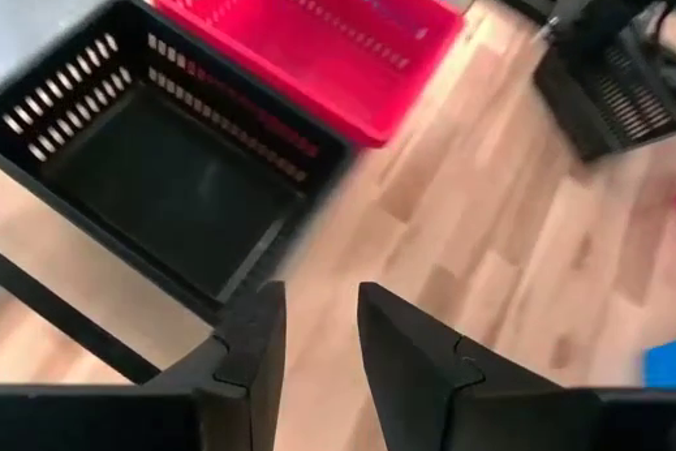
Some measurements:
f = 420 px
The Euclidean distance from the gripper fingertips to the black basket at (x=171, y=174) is seventeen centimetres.
